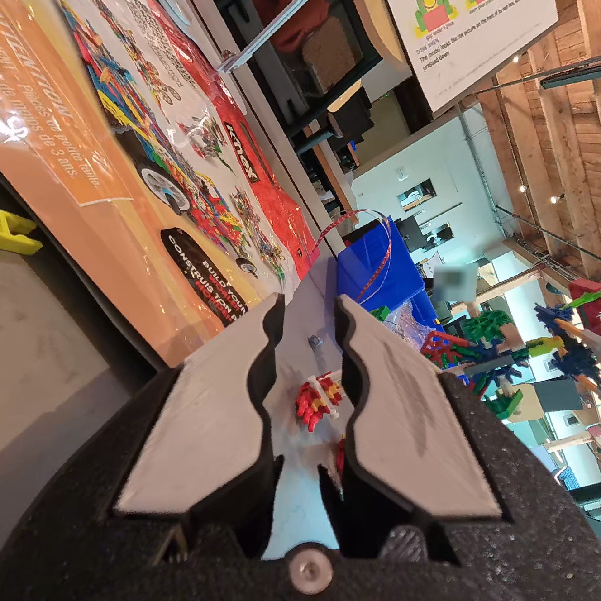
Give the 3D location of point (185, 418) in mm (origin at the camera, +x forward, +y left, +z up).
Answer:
(79, 25, -27)

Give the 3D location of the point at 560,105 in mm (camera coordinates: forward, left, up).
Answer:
(5024, -3453, 2534)

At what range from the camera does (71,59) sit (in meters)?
0.166

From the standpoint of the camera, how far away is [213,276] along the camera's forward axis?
0.183m

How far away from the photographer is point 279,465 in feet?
0.584

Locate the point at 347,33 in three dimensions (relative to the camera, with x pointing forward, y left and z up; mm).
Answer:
(1252, -153, 830)

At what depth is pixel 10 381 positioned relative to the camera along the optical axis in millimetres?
95

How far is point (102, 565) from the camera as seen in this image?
5.2 cm

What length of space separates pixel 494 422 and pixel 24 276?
13.5 cm

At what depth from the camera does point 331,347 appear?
1.162 ft

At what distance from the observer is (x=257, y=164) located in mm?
377

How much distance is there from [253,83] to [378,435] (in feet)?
2.193

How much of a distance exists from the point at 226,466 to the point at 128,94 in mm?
215

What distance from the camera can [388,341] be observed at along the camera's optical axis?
4.16 inches

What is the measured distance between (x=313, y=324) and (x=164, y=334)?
22.1 centimetres

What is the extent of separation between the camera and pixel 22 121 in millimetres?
121
